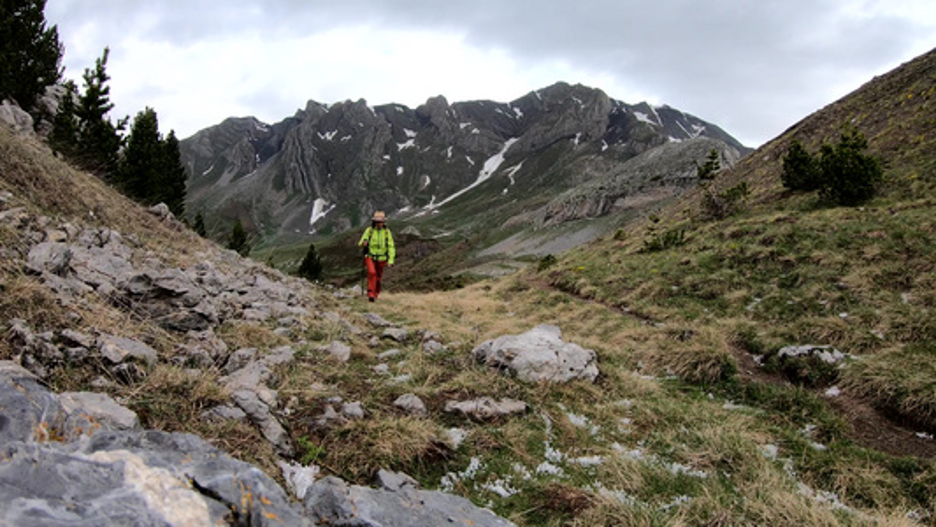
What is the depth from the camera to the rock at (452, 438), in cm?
509.8
